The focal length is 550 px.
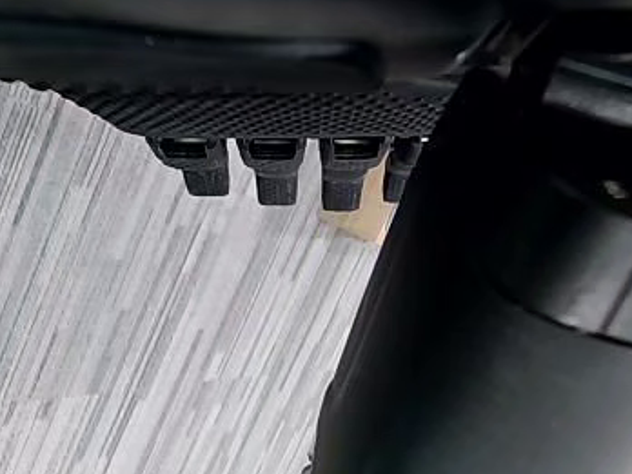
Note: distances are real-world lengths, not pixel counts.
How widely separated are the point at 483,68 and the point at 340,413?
0.148 feet

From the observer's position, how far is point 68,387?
89.1 centimetres

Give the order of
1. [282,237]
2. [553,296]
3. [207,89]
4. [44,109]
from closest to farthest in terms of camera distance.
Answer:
1. [553,296]
2. [207,89]
3. [44,109]
4. [282,237]

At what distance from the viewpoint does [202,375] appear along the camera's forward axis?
3.957ft

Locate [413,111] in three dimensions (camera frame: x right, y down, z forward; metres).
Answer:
(0.016, -0.021, 0.092)

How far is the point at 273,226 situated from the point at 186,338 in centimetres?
29.5

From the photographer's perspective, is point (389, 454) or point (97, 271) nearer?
point (389, 454)

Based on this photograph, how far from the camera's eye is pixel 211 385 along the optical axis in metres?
1.255

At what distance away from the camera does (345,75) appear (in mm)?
62

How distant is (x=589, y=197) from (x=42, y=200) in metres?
0.770

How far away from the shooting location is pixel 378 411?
0.064 meters

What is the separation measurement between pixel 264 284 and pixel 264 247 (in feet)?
0.353

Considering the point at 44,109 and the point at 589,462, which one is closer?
the point at 589,462

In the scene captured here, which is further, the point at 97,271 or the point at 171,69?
the point at 97,271

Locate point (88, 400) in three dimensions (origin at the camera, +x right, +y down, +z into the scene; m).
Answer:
(-0.393, 0.284, 0.941)

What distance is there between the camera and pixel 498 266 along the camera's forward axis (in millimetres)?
52

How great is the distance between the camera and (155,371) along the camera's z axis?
1.056 metres

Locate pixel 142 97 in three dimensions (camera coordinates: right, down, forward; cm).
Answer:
(-2.8, -2.2, 9.0)

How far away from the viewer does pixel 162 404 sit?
1.130m

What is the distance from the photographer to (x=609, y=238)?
0.048 metres

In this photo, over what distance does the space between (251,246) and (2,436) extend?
54.5 cm

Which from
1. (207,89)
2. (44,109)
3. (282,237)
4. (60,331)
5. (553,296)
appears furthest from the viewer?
(282,237)

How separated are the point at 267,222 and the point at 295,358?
555mm
